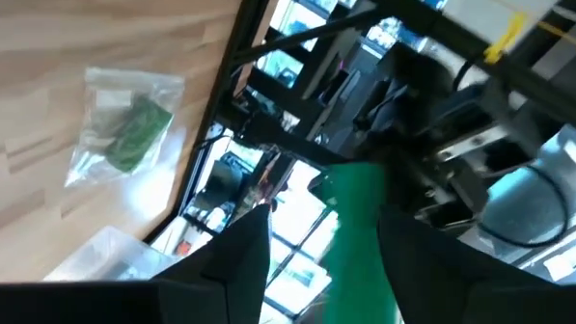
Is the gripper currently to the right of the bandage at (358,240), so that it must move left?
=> Nope
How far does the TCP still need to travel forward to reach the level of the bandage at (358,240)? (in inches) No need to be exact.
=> 2
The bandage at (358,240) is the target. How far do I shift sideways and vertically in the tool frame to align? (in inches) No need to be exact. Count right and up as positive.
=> (1, -2)
